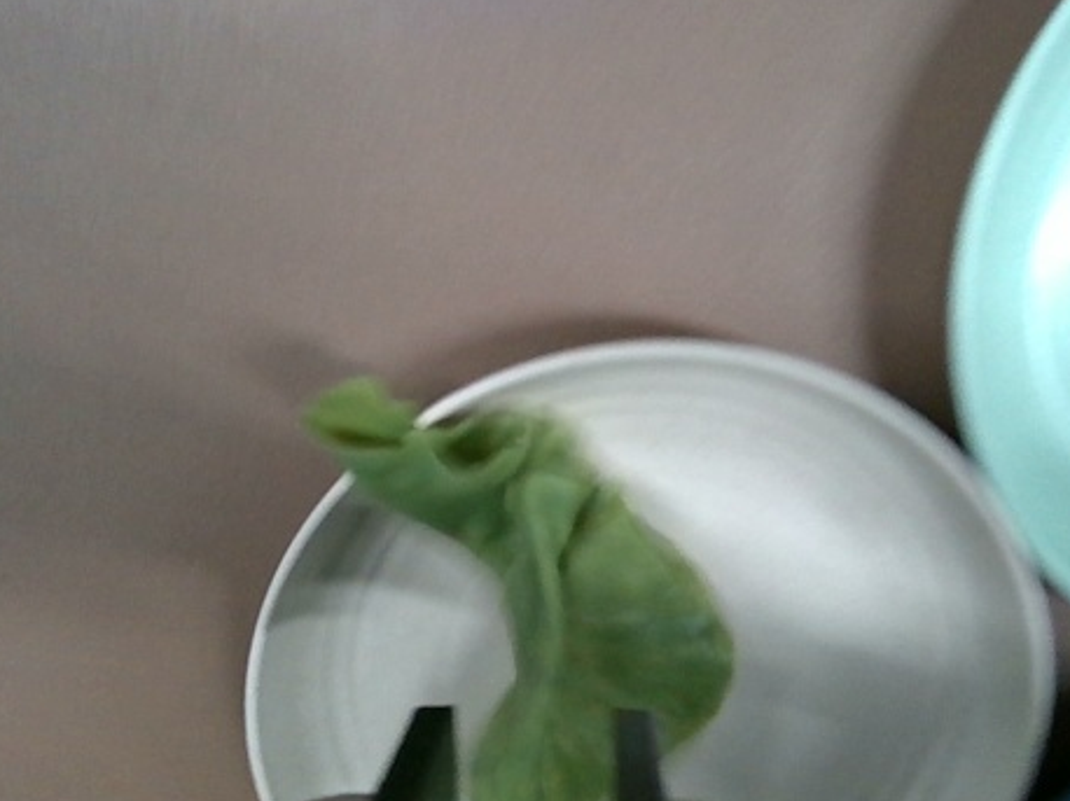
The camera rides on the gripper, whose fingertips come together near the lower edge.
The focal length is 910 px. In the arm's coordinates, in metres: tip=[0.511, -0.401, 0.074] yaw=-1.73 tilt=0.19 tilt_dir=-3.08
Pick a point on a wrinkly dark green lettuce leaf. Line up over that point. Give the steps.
Wrinkly dark green lettuce leaf: pixel (615, 624)
Where the gripper would land: (535, 667)
Offset right in the picture ≈ 0.019 m
Offset up in the picture ≈ 0.010 m
Picture right, in the arm's axes = (cos(yaw), sin(yaw)) = (cos(-1.73), sin(-1.73)) = (-0.159, -0.987)
Picture up, in the arm's axes = (-sin(yaw), cos(yaw)) = (0.987, -0.159)
Move = offset right × picture right + offset up × picture up = 0.019 × (-0.159, -0.987) + 0.010 × (0.987, -0.159) = (0.007, -0.020) m
New position = tip + move = (0.511, -0.401) + (0.007, -0.020) = (0.518, -0.421) m
Length of the move = √(0.007² + (-0.020)²) = 0.021 m
Already lined up (within 0.02 m)? 0.021 ≥ 0.02, so no
